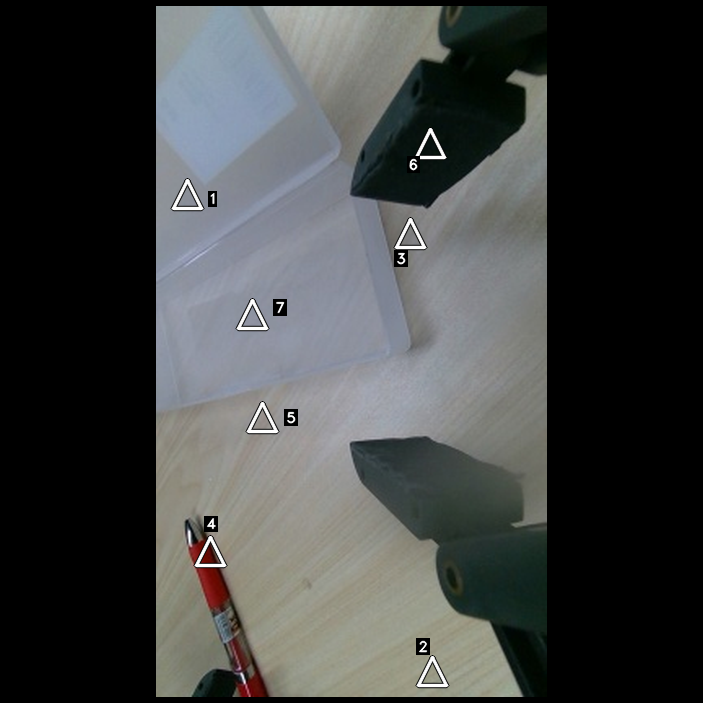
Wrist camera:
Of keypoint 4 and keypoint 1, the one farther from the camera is keypoint 4.
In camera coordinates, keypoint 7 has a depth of 18.3 centimeters.
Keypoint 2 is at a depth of 14.3 centimeters.
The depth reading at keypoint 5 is 18.6 centimeters.
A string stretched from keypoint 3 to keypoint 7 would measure 9.3 centimeters.
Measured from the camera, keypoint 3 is 13.1 centimeters away.
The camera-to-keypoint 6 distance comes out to 7.4 centimeters.
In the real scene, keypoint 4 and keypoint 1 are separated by 20.7 centimeters, point to point.
